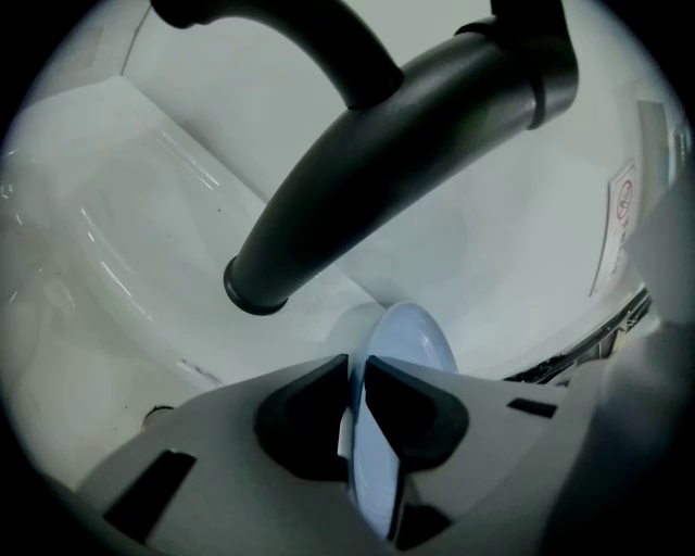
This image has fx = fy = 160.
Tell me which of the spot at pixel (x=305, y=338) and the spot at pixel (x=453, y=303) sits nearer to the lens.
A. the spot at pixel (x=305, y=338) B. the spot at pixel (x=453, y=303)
A. the spot at pixel (x=305, y=338)

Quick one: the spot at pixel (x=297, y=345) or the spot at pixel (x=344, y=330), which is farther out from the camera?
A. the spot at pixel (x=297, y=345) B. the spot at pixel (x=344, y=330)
B. the spot at pixel (x=344, y=330)

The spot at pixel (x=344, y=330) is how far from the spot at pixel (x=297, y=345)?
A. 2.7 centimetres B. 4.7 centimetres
B. 4.7 centimetres

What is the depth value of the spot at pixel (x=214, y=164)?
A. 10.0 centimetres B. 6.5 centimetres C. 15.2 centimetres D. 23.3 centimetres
A. 10.0 centimetres

